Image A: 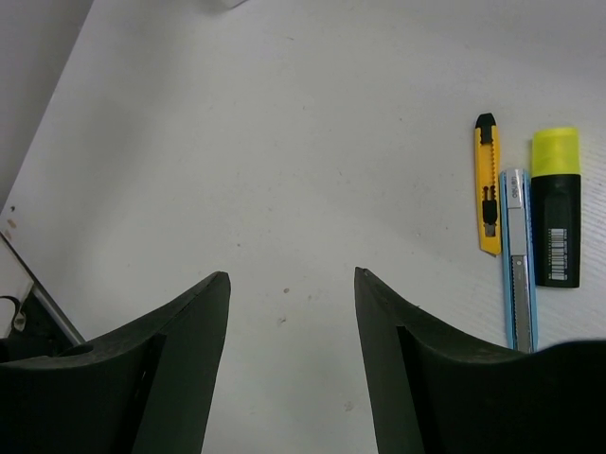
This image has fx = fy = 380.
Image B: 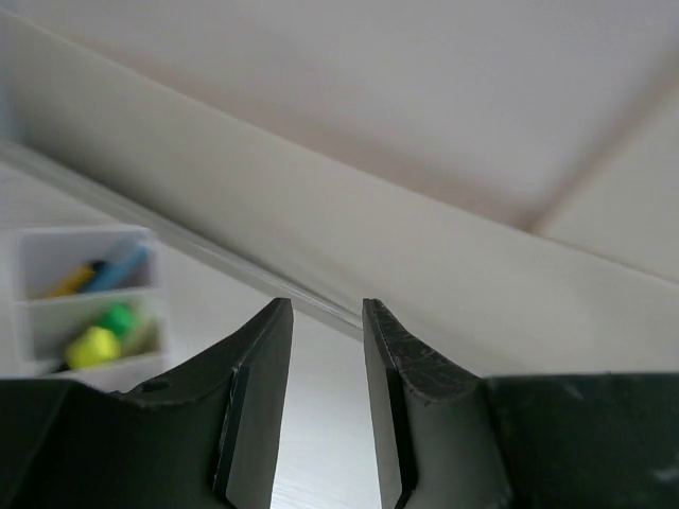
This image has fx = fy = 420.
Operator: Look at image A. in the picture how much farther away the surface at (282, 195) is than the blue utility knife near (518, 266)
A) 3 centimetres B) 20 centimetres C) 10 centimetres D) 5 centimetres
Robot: C
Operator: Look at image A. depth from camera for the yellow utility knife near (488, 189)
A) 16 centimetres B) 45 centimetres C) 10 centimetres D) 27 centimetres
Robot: D
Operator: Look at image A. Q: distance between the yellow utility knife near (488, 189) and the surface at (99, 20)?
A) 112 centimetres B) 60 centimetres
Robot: B
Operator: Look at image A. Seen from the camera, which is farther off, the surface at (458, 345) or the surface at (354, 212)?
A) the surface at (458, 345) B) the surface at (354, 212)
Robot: B
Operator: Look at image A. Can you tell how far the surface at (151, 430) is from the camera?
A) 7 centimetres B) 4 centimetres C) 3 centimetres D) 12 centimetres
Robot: A
